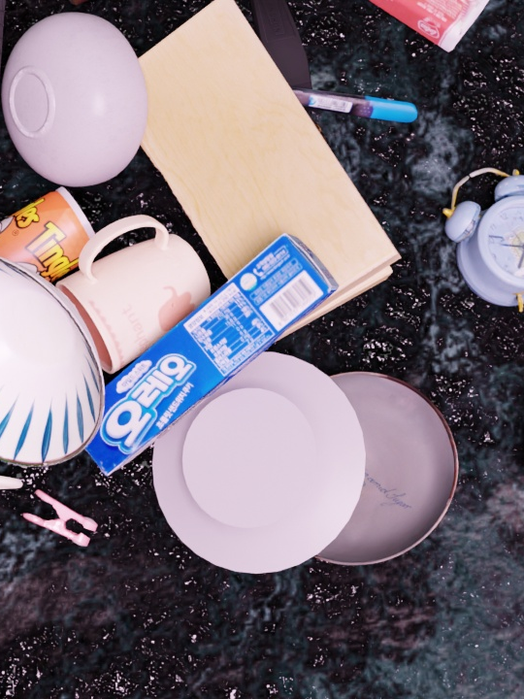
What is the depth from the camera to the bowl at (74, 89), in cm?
70.8
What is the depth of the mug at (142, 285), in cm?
70.2
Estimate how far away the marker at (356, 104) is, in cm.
79.2
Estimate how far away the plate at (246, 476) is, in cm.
68.9
